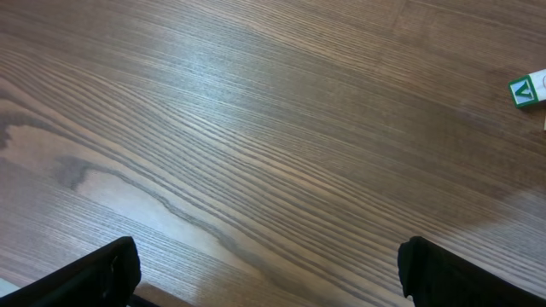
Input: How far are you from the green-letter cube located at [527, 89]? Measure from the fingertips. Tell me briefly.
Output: The green-letter cube located at [527, 89] is located 0.341m from the end effector's fingertips.
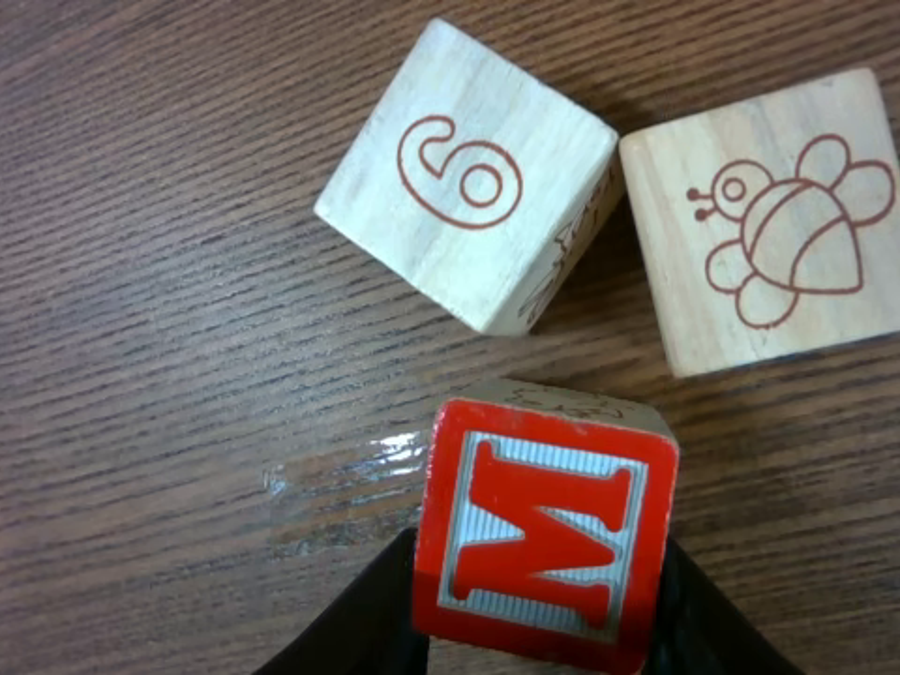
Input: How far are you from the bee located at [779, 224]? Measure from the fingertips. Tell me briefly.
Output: The bee located at [779, 224] is located 0.061m from the end effector's fingertips.
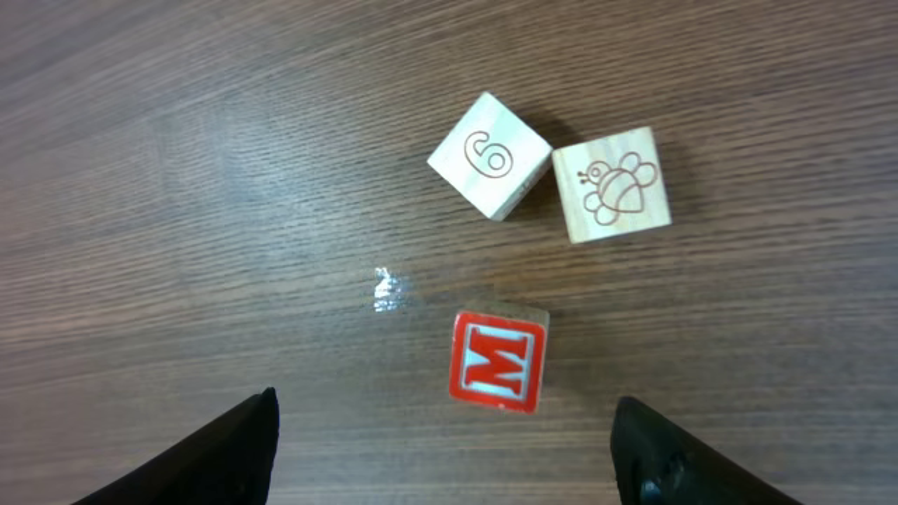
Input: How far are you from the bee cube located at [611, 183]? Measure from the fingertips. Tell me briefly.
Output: The bee cube located at [611, 183] is located 0.087m from the end effector's fingertips.
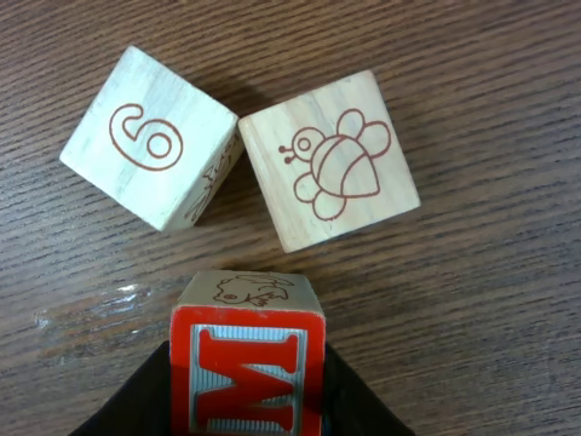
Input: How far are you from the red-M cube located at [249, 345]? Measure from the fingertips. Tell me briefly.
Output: The red-M cube located at [249, 345] is located 0.020m from the end effector's fingertips.
